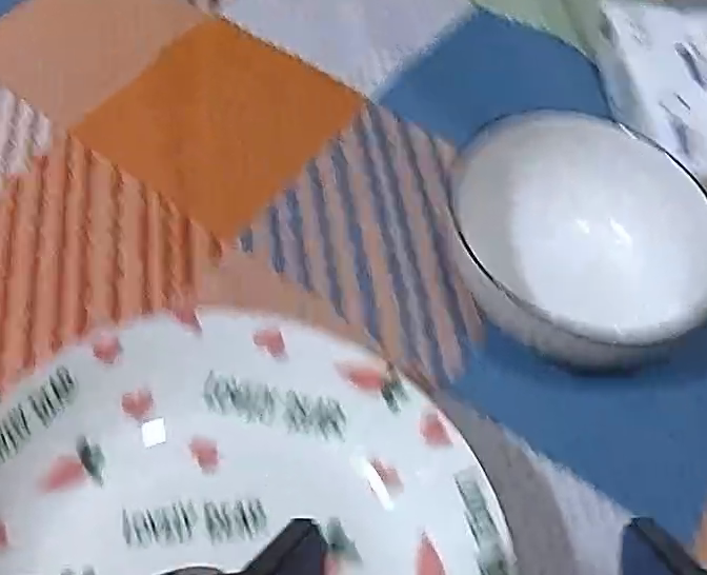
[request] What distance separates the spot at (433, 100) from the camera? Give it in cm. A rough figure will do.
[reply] 43 cm
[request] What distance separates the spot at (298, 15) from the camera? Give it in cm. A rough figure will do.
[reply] 46 cm
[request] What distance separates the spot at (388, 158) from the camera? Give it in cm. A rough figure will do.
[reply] 40 cm
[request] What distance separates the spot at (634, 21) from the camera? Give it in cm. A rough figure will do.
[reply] 41 cm
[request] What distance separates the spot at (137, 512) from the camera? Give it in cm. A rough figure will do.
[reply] 26 cm
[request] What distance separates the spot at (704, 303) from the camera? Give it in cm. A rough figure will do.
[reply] 29 cm
